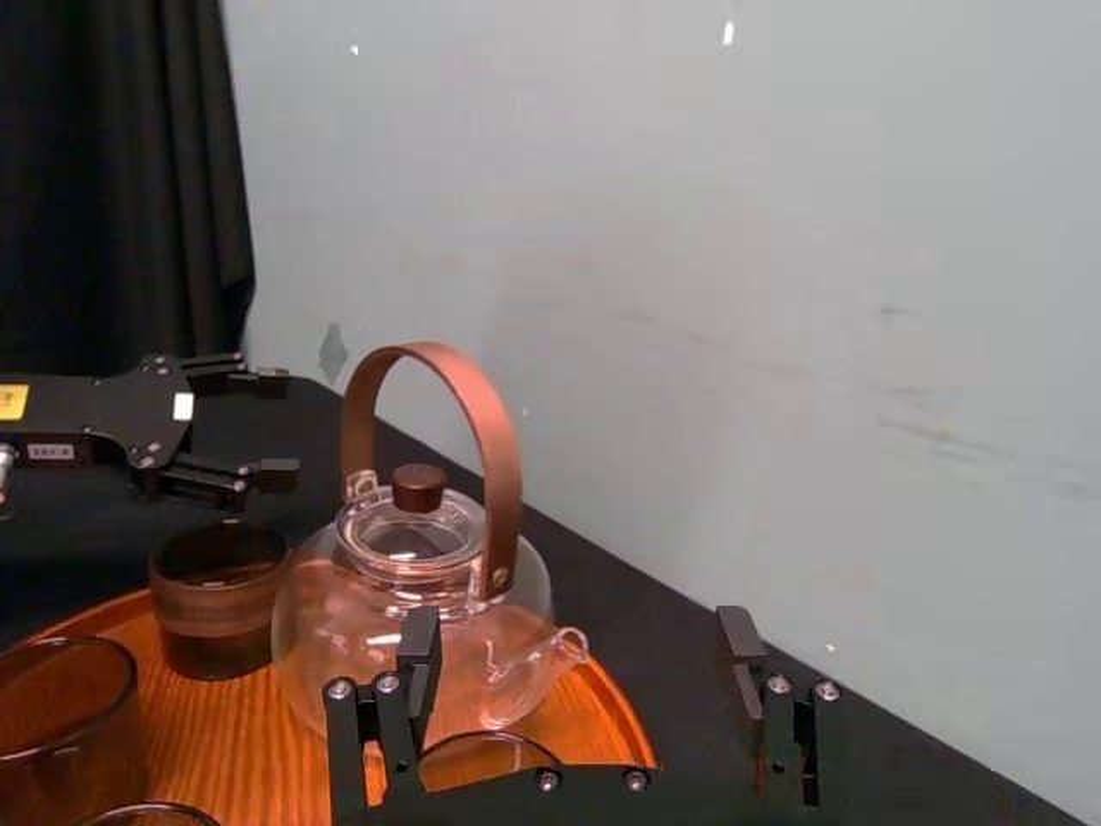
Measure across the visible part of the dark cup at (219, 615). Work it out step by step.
True span ≈ 8.5 cm
Endpoints: (219, 523), (219, 678)
Apparent span = 678 - 523 = 155 px
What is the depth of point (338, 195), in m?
0.765
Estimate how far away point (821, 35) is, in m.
0.365
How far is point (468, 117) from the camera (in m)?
0.585
